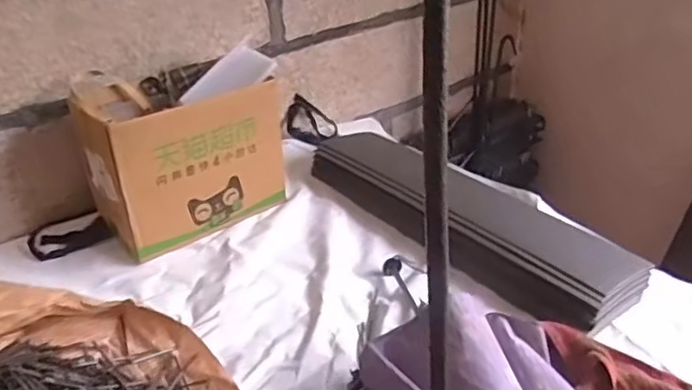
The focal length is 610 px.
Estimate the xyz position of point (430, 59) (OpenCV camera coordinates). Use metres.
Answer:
(0.033, -0.053, 0.239)

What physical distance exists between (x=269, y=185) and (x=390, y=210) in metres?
0.215

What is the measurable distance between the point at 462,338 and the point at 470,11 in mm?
1007

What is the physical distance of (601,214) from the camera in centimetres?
183.0

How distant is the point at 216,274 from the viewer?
937 mm

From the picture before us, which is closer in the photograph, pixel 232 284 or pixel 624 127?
pixel 232 284

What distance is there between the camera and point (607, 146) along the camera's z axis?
1.772 m

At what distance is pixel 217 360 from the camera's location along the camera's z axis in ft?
2.547

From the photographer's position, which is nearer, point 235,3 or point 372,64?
point 235,3

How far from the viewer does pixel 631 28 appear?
159.7cm

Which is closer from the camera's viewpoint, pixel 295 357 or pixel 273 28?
pixel 295 357

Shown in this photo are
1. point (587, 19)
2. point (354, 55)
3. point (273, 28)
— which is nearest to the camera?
point (273, 28)

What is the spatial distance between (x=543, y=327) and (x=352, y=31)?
0.830m

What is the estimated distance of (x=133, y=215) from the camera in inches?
36.13

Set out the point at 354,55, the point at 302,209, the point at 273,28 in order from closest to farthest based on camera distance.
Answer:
the point at 302,209 → the point at 273,28 → the point at 354,55

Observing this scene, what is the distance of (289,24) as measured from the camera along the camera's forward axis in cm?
123.3

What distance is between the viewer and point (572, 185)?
190.3 centimetres

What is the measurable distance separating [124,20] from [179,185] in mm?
309

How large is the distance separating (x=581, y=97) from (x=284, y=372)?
4.538ft

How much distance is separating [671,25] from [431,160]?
150.4 cm

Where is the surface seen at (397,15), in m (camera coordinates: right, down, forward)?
(0.118, -0.411, 1.407)

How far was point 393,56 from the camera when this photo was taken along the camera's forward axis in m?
1.447

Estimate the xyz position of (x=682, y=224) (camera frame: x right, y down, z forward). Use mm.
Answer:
(900, 80, 1639)
